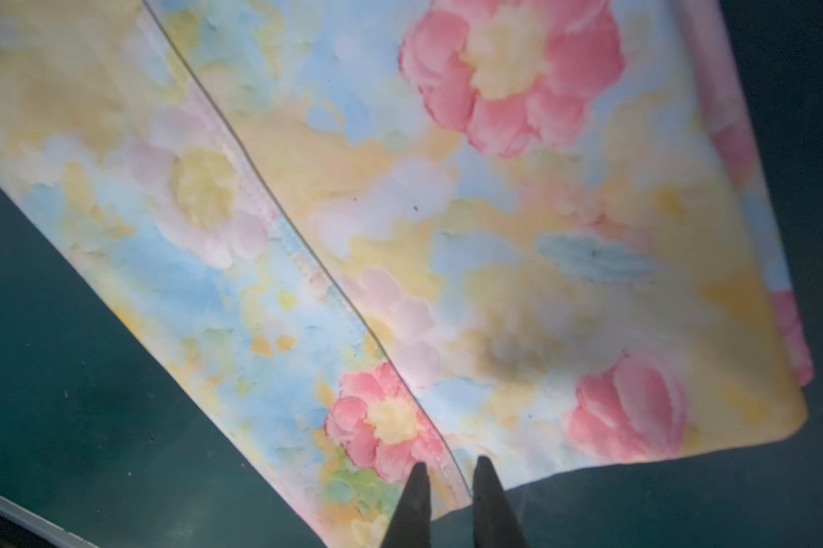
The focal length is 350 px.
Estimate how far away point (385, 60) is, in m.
0.090
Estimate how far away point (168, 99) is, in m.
0.104
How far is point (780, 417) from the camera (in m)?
0.100
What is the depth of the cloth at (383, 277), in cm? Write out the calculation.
Actual size: about 22.6 cm
Endpoints: (84, 277), (788, 277)
Size in pixels = 788 - 84 = 704 px
Distance = focal length * actual size / size in pixels = 350 * 22.6 / 704 = 11.2 cm
